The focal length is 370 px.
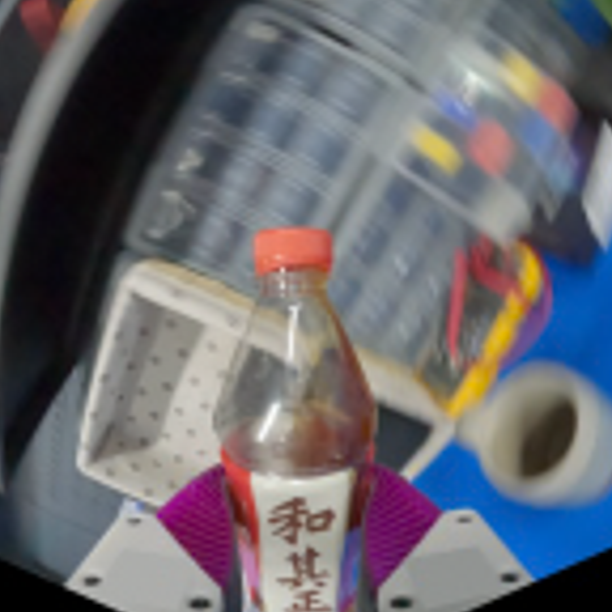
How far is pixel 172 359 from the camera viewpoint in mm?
371

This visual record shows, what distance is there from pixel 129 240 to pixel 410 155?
27.9 centimetres

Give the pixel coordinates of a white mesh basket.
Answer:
(159, 380)

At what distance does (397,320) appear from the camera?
0.408 m

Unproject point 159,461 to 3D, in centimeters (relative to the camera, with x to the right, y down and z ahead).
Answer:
(-17.6, 18.7, 39.5)

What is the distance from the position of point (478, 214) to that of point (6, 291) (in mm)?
418

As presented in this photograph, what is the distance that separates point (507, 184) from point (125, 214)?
0.443 m

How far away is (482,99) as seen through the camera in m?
0.280

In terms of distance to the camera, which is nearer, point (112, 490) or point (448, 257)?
point (448, 257)

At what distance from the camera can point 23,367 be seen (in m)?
0.309

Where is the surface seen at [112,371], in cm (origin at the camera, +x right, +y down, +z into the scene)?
(-17.9, 6.1, 30.8)

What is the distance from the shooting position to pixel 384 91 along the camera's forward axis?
0.319 metres

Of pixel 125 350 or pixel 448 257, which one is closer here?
pixel 125 350

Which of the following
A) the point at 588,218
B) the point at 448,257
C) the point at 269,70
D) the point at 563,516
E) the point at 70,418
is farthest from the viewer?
the point at 70,418

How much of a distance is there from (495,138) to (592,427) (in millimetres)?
270

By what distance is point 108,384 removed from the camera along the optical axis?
31.1 cm

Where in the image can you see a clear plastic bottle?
(295, 414)

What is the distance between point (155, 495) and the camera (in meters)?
0.350

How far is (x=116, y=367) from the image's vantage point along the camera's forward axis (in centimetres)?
31.8
